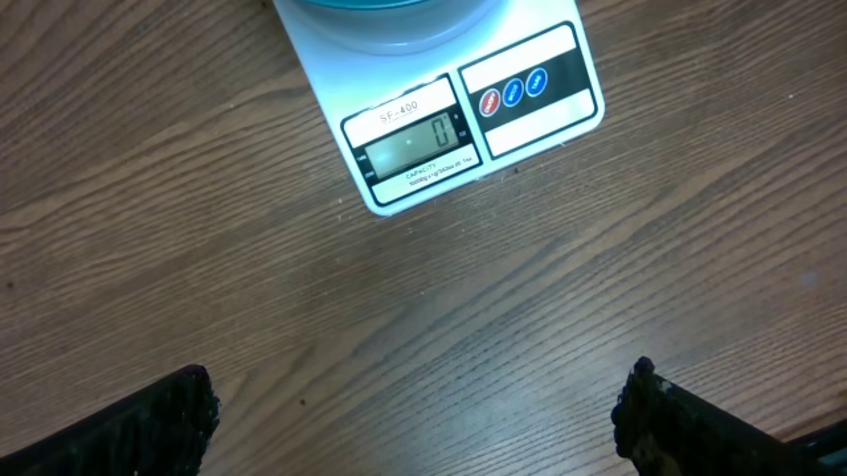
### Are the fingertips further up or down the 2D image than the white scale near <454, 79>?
The fingertips are further down in the 2D image.

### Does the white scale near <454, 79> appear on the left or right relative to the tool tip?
Confirmed: right.

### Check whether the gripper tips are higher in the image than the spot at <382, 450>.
Yes.

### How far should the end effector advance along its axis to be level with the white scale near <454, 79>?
0.185 m forward.

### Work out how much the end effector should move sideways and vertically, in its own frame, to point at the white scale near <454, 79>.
You'd move 0.017 m right and 0.046 m up.

